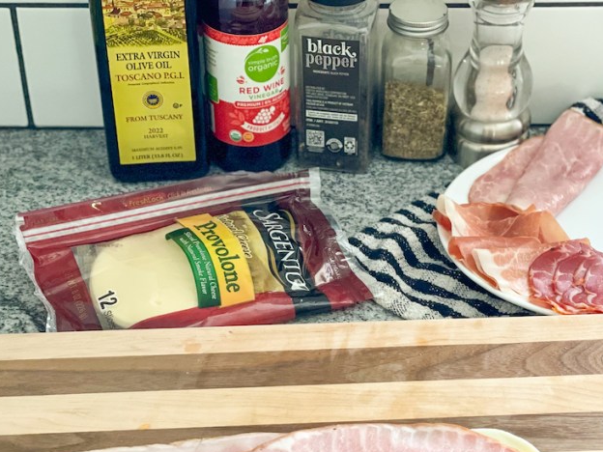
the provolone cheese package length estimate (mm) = 189
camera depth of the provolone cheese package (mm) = 946
